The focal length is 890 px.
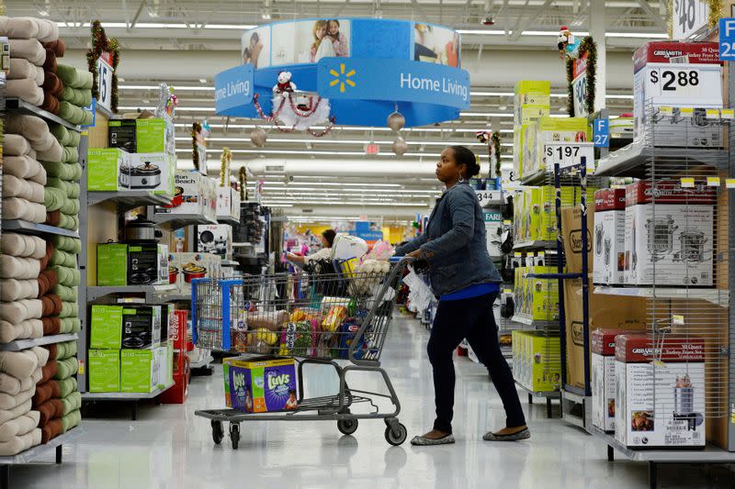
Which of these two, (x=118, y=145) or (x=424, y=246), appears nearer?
(x=424, y=246)

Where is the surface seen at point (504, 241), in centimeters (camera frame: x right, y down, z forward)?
(125, -3, 806)

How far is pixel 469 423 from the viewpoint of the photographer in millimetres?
5605

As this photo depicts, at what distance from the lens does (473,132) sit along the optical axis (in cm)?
2402

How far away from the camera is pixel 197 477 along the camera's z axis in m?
3.96

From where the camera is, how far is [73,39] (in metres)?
14.3

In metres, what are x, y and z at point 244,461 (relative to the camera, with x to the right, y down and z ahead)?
(-0.60, 1.07, 4.34)

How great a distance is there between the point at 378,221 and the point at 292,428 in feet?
119

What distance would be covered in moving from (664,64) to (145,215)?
445cm

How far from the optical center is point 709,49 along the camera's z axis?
3672 mm

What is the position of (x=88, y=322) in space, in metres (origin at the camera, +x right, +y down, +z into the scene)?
(-1.78, 0.50, 5.65)

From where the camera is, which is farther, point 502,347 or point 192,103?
point 192,103

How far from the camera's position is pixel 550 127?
241 inches

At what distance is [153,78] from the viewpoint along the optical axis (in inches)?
591

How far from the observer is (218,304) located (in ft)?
15.7

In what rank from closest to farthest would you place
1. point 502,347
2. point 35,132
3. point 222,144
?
point 35,132 → point 502,347 → point 222,144

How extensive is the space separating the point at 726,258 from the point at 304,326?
7.09ft

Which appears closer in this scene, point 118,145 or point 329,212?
point 118,145

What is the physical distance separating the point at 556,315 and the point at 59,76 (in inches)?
137

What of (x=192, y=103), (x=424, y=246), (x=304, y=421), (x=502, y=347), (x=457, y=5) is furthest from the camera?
(x=192, y=103)

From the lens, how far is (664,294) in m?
3.58

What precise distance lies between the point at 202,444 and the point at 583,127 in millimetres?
3339

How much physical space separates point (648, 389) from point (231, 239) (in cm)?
704
